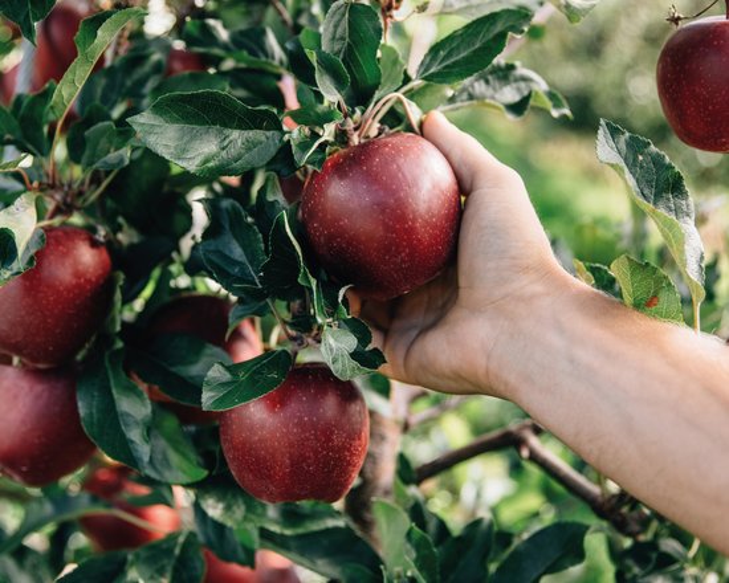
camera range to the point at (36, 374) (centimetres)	70.8
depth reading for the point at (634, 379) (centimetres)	62.2
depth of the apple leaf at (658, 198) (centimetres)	62.2
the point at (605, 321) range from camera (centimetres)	64.3
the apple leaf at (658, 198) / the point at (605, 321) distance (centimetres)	6.3
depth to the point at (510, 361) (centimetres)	66.8
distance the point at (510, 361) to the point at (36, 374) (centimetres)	24.1
